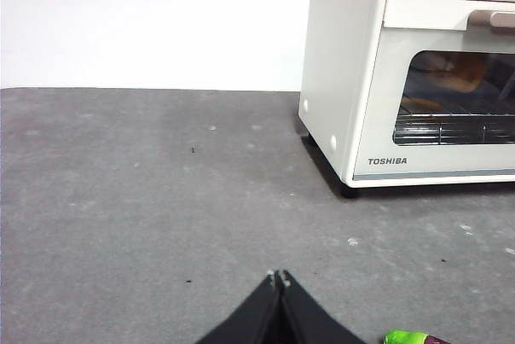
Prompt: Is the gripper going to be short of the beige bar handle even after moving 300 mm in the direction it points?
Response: no

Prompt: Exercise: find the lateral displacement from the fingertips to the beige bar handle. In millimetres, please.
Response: 160 to the right

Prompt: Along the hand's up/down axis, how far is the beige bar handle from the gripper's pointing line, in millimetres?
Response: 103 up

